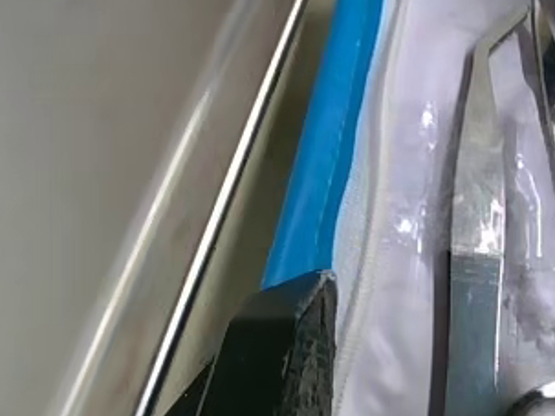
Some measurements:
Report the depth value at pixel (458, 33).
[1] 164 mm
[2] 89 mm
Answer:
1
Work out how far pixel (328, 255) is from the camera's viewpoint.
[1] 59 mm
[2] 115 mm
Answer:
2
camera distance: pixel (544, 175) less than pixel (105, 270)?
[1] Yes
[2] No
Answer:
1
Compute the depth of pixel (326, 145) in camera coordinates.
[1] 1277 mm
[2] 128 mm
[3] 594 mm
[4] 276 mm
Answer:
2
